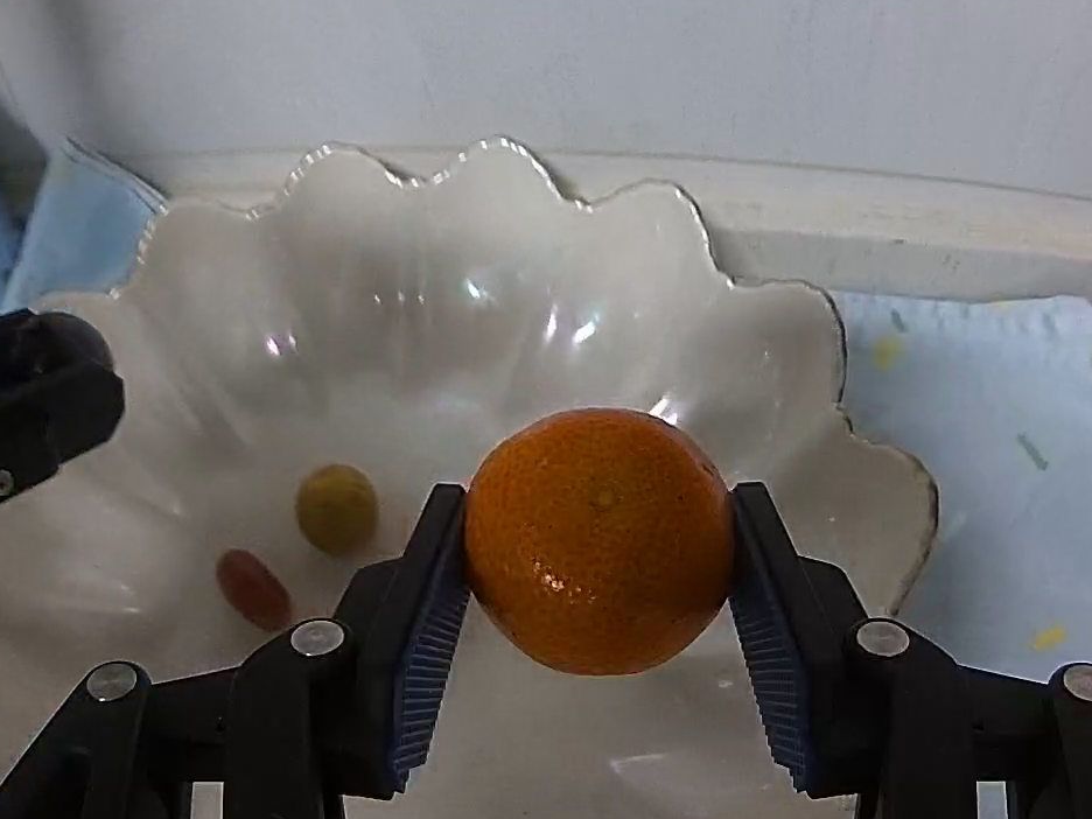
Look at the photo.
Question: For a 1.9 cm opening, is the orange seen at (597, 517) narrow enough?
A. Yes
B. No
Answer: B

Question: Estimate the distance between the camera and the orange seen at (597, 517).
A. 9.7 cm
B. 42.2 cm
C. 4.7 cm
D. 20.2 cm
Answer: A

